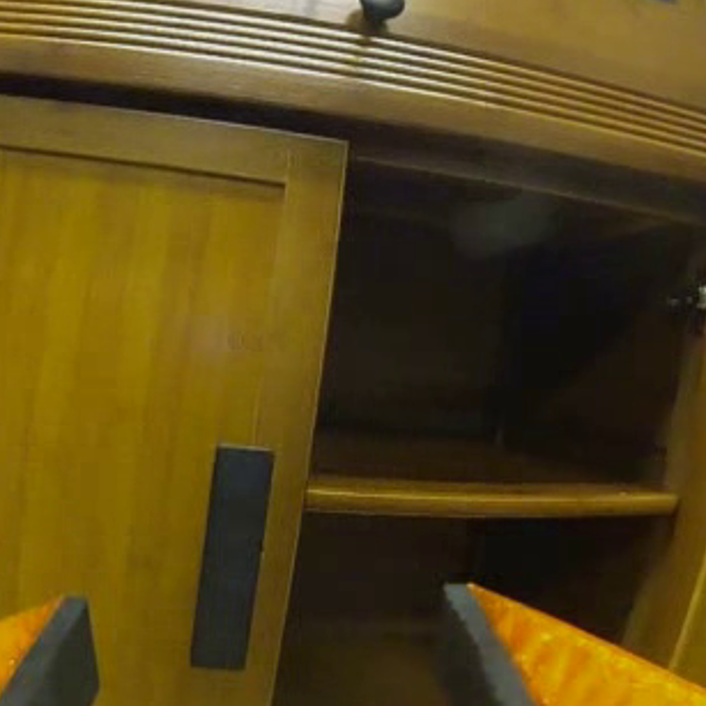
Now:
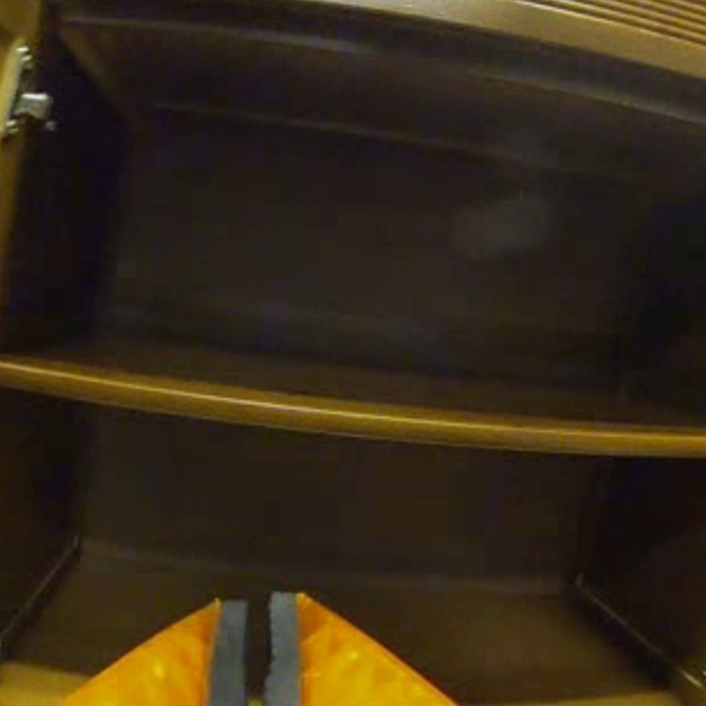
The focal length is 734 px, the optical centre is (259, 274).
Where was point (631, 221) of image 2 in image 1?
[505, 273]
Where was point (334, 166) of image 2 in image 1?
hidden
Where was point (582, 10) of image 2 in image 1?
[419, 84]
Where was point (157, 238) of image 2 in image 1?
hidden
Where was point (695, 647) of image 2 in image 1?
hidden
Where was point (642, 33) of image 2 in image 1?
[480, 105]
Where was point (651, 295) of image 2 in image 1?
[525, 345]
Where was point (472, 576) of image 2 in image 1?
[357, 618]
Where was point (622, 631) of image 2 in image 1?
hidden
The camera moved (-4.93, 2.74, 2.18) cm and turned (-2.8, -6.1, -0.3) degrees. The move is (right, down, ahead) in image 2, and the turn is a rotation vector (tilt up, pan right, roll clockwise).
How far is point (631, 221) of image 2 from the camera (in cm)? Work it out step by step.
In image 1: (505, 273)
Lens distortion: too large to triangulate
Depth ≈ 72.3 cm
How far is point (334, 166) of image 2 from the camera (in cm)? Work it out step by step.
In image 1: hidden, so can't triangulate
Depth ≈ 70.7 cm
